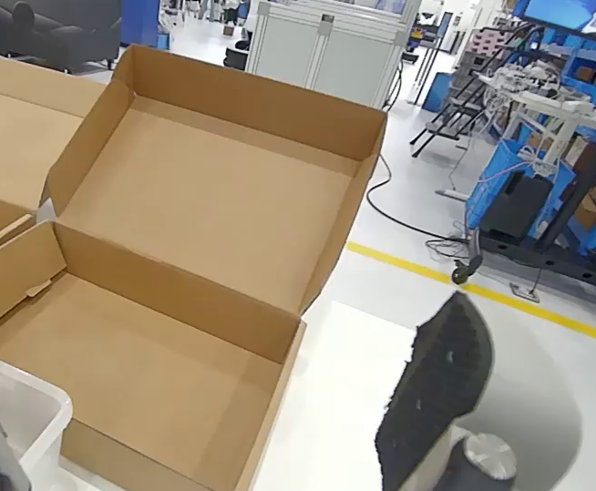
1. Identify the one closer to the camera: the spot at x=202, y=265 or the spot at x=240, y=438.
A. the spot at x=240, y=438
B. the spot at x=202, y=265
A
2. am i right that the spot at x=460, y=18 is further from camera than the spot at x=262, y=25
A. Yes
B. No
A
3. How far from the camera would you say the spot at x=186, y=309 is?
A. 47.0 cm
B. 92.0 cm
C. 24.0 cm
A
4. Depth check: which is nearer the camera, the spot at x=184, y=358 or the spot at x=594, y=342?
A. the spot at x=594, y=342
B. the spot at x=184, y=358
B
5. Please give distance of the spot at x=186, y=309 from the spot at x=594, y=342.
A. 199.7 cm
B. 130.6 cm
A
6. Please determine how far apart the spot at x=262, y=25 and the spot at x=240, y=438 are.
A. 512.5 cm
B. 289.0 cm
B
